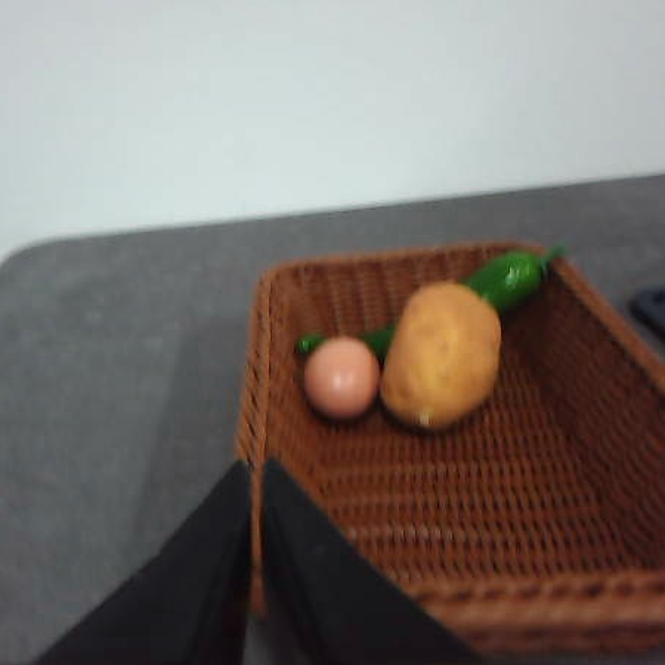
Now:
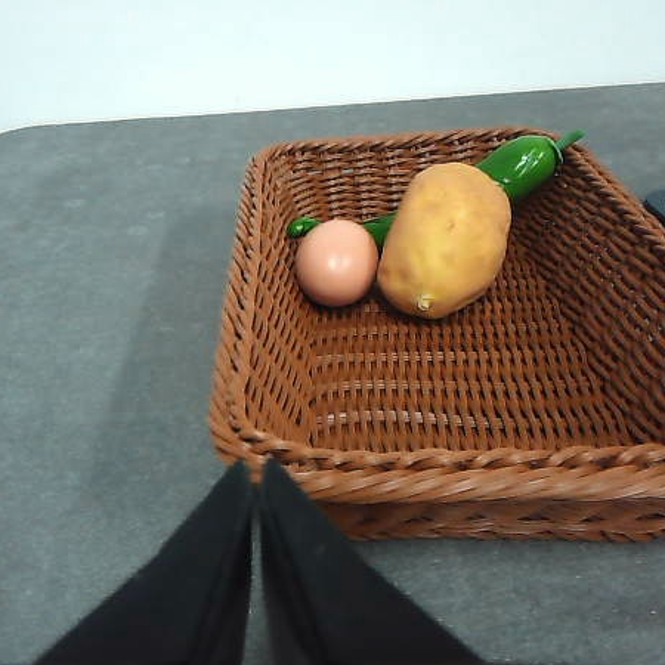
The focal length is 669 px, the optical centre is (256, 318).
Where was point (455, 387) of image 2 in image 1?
[459, 500]
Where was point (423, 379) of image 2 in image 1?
[428, 492]
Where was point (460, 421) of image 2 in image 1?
[464, 536]
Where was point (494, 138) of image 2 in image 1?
[483, 254]
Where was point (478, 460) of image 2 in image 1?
[476, 590]
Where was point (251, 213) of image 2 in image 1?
[260, 335]
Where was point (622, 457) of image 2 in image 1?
[609, 584]
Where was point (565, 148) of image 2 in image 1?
[549, 261]
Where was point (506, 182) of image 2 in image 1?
[495, 298]
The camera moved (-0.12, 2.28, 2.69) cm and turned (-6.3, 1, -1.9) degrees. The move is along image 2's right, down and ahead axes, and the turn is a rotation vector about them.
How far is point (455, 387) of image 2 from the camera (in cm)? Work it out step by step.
In image 1: (459, 500)
Lens distortion: small
Without the rotation = (459, 500) rotated by (6.3, -1, 1.9) degrees = (437, 428)
Parallax in y = 428 - 387 = 41 px
Pixels from centre = 428 - 318 = 110 px
Depth = (focal length * move down - pixels from centre * move ahead) / parallax = (669 * 2.28 - 110 * 2.69) / 41 = (1525.32 - 295.9) / 41 = 1229.42 / 41 = 30.0 cm
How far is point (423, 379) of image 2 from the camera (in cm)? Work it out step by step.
In image 1: (428, 492)
Lens distortion: small
Without the rotation = (428, 492) rotated by (6.3, -1, 1.9) degrees = (407, 420)
Parallax in y = 420 - 379 = 41 px
Pixels from centre = 420 - 318 = 102 px
Depth = (focal length * move down - pixels from centre * move ahead) / parallax = (669 * 2.28 - 102 * 2.69) / 41 = (1525.32 - 274.38) / 41 = 1250.94 / 41 = 30.5 cm
